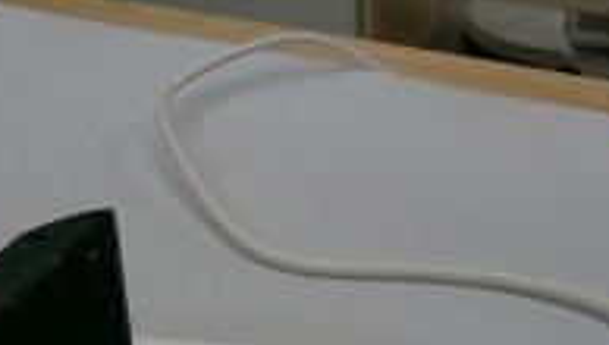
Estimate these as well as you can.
Input: Is pixel <258, 67> farther from the camera than pixel <444, 312>, or is it the other way around?
Output: Pixel <258, 67>
Input: Is pixel <186, 117> farther from the camera than pixel <425, 302>, or is it the other way around?
Output: Pixel <186, 117>
Input: Is pixel <127, 45> farther from the camera than pixel <441, 296>, or is it the other way around?
Output: Pixel <127, 45>
Input: Camera-to-pixel <371, 252> range?
Output: Approximately 31.5 cm
Input: Give the 3D distance separating pixel <258, 67> and pixel <371, 252>.
Output: Approximately 22.8 cm
Input: How far off is pixel <425, 302> from pixel <441, 296>?
Output: Approximately 0.8 cm
Input: How far is pixel <186, 117> from pixel <444, 312>?
Output: Approximately 22.8 cm
